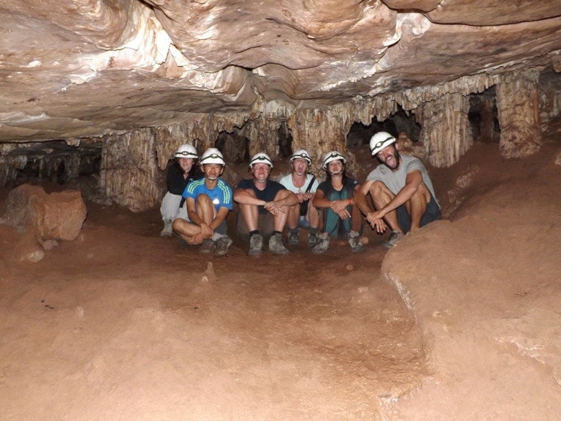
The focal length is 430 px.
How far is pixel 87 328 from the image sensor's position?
3402 mm

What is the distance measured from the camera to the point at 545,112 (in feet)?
23.7

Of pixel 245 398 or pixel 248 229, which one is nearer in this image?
pixel 245 398

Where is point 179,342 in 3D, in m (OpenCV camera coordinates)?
(-0.74, 0.97, 3.14)

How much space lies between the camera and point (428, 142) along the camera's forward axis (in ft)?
23.5

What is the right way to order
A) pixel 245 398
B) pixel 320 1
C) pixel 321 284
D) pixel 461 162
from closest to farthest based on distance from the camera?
pixel 245 398, pixel 320 1, pixel 321 284, pixel 461 162

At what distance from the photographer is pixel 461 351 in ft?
9.51

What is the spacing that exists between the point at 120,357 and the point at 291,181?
12.4 feet

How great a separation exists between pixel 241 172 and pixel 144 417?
662 cm

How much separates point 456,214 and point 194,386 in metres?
4.00

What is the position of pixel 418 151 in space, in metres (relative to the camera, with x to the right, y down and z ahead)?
(2.39, -1.03, 7.41)

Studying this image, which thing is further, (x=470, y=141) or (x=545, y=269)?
(x=470, y=141)

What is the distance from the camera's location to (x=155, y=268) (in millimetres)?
4586

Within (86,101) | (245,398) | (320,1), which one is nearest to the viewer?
(245,398)

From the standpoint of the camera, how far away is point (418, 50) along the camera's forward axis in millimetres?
4707

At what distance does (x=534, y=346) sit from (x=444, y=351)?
56cm

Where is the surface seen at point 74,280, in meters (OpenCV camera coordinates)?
(-2.03, 0.69, 4.20)

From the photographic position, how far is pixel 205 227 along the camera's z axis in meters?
5.45

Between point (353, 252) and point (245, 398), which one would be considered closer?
point (245, 398)

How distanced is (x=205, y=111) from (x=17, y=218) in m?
3.20

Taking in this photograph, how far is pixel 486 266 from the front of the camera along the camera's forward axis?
12.2 feet

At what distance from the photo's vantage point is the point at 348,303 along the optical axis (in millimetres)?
3934

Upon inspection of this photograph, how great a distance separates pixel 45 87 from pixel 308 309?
364 centimetres
